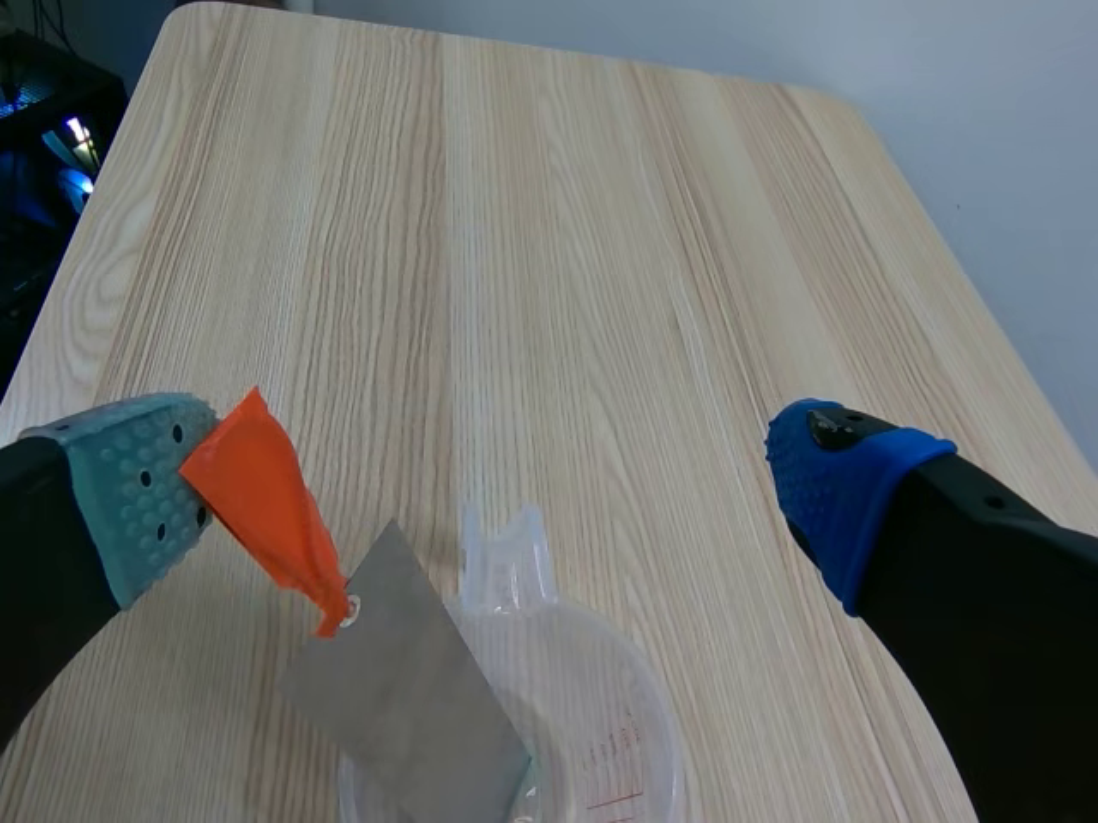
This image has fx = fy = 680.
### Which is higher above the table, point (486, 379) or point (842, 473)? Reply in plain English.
It's point (842, 473).

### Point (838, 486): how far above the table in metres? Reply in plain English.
It's 0.213 meters up.

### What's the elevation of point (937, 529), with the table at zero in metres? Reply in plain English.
It's 0.226 meters up.

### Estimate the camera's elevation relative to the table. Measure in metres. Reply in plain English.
The camera is at 0.288 meters.

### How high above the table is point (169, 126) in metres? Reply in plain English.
Its height is 0.000 meters.

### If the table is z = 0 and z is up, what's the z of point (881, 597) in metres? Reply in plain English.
Its height is 0.210 meters.

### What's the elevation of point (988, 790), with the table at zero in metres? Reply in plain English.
It's 0.215 meters up.

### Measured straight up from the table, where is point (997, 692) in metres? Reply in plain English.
Its height is 0.223 meters.

